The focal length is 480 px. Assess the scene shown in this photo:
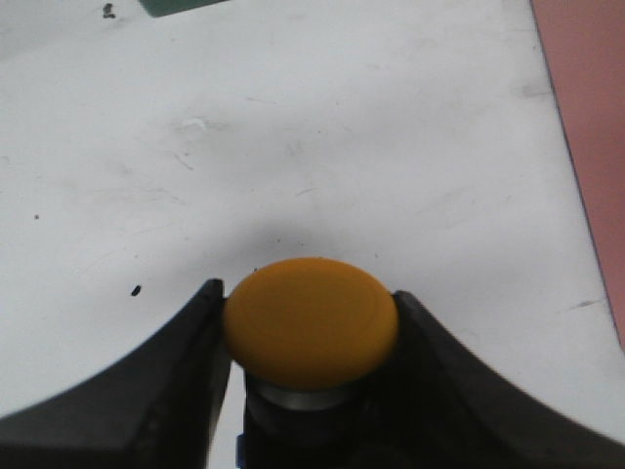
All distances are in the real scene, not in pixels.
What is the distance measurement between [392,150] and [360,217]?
38 mm

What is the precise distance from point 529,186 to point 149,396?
232mm

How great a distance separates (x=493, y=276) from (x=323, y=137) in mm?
115

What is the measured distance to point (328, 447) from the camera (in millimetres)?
107

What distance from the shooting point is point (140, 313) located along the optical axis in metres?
0.243

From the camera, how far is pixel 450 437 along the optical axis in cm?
7.8

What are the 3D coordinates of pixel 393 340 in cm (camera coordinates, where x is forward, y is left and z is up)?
(10.3, -1.7, -2.7)

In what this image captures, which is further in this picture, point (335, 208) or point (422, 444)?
point (335, 208)

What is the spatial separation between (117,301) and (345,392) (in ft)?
0.578

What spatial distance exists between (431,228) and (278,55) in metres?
0.118

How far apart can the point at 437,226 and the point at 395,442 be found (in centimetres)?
16.1

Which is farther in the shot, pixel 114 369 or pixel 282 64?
pixel 282 64

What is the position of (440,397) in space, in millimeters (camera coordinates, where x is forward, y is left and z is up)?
(83, -22, -32)

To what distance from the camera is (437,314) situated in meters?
0.253

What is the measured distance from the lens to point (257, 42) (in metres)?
0.241

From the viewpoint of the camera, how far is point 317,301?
10.7 cm

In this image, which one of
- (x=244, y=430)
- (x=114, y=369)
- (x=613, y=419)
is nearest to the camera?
(x=114, y=369)

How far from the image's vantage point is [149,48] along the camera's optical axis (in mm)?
238

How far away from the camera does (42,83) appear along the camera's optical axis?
0.772 feet

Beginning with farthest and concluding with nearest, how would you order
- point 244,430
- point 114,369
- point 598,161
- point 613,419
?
point 613,419 → point 598,161 → point 244,430 → point 114,369

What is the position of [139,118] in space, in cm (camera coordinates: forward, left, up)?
(23.9, 8.6, 4.7)

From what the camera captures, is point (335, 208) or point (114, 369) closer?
point (114, 369)

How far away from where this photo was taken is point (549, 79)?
0.250 m
